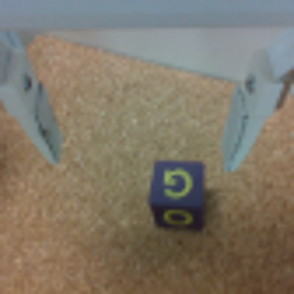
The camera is 0.243 m above the table.
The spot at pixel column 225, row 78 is 0.000 m above the table.
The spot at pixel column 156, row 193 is 0.036 m above the table.
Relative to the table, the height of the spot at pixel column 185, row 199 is 0.035 m.
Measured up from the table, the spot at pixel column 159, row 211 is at 0.024 m.
